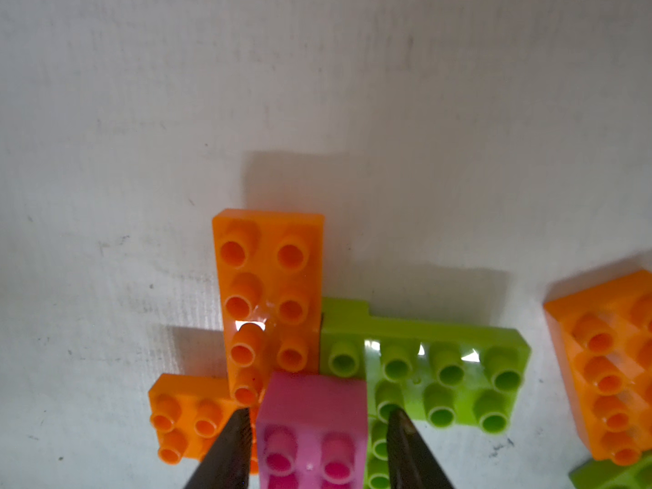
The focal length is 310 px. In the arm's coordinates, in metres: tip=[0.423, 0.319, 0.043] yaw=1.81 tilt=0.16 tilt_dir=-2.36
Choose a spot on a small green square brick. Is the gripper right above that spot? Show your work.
Small green square brick: pixel (447, 371)
Spot straight below the gripper: (317, 433)
Offset right in the picture ≈ 0.040 m
Offset up in the picture ≈ 0.017 m
Picture right, in the arm's axes = (cos(yaw), sin(yaw)) = (cos(1.81), sin(1.81)) = (-0.237, 0.972)
Picture up, in the arm's axes = (-sin(yaw), cos(yaw)) = (-0.972, -0.237)
Move = offset right × picture right + offset up × picture up = 0.040 × (-0.237, 0.972) + 0.017 × (-0.972, -0.237) = (-0.026, 0.035) m
Goal = tip + move = (0.423, 0.319) + (-0.026, 0.035) = (0.397, 0.354) m
Length of the move = √((-0.026)² + 0.035²) = 0.044 m
Lined up (within 0.02 m)? 0.044 ≥ 0.02, so no
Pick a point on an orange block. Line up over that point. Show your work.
Orange block: pixel (611, 323)
Spot straight below the gripper: (317, 433)
Offset right in the picture ≈ 0.095 m
Offset up in the picture ≈ 0.028 m
Picture right, in the arm's axes = (cos(yaw), sin(yaw)) = (cos(1.81), sin(1.81)) = (-0.237, 0.972)
Picture up, in the arm's axes = (-sin(yaw), cos(yaw)) = (-0.972, -0.237)
Move = offset right × picture right + offset up × picture up = 0.095 × (-0.237, 0.972) + 0.028 × (-0.972, -0.237) = (-0.050, 0.086) m
Goal = tip + move = (0.423, 0.319) + (-0.050, 0.086) = (0.373, 0.405) m
Length of the move = √((-0.050)² + 0.086²) = 0.099 m
Lined up to begin with (within 0.02 m)? 0.099 ≥ 0.02, so no
